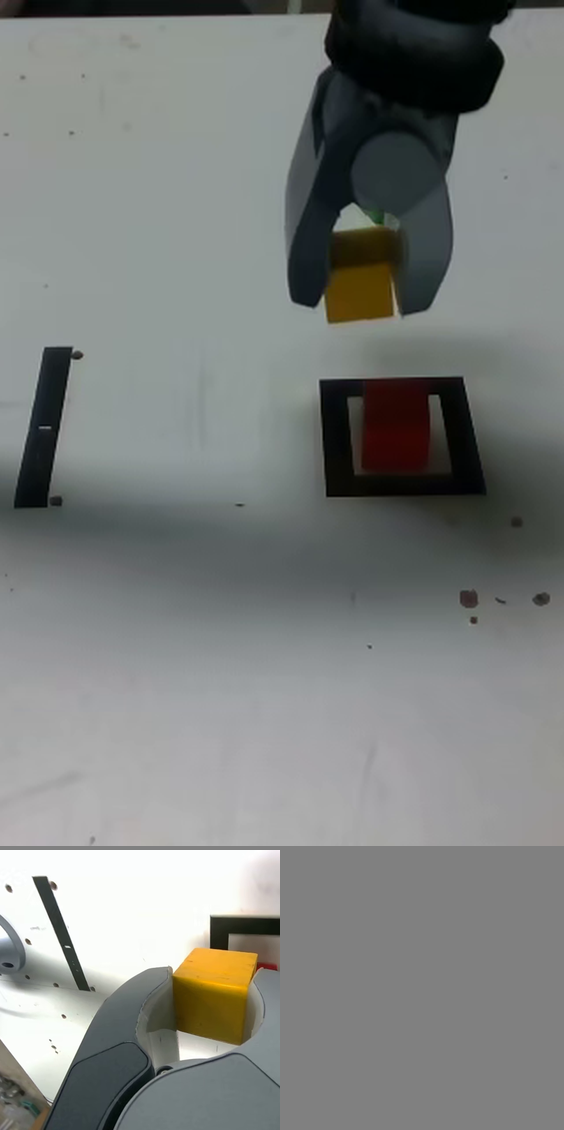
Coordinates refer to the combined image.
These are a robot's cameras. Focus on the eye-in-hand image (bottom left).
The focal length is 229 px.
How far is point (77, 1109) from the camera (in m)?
0.060
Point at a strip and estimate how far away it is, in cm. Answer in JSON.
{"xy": [61, 931], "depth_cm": 27.5}
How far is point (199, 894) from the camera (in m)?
0.204
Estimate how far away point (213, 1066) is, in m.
0.062
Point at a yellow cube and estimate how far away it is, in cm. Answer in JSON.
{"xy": [213, 996], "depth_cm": 11.2}
